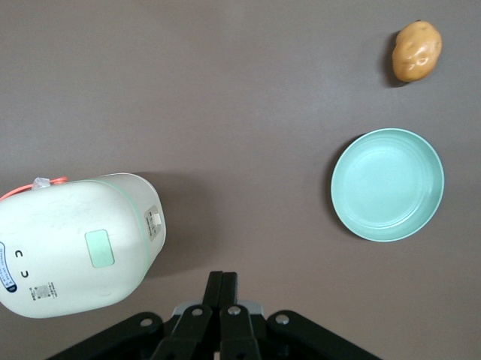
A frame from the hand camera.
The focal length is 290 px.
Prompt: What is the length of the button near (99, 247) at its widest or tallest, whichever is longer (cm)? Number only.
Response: 4.4

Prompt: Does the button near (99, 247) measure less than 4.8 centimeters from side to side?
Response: yes

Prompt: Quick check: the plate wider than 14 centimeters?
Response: yes

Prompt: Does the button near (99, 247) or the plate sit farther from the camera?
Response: plate

